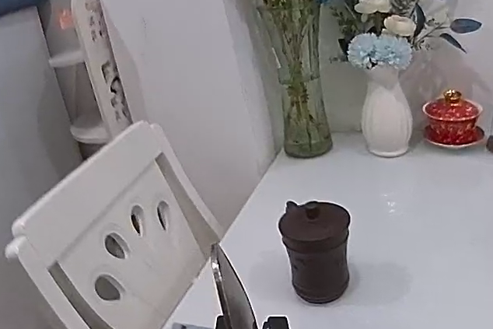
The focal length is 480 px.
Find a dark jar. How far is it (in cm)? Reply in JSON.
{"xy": [312, 229], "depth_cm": 50.9}
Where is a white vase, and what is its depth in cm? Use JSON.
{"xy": [386, 110], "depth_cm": 80.0}
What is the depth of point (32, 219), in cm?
51.2
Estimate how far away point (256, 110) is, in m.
0.849
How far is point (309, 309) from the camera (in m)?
0.538
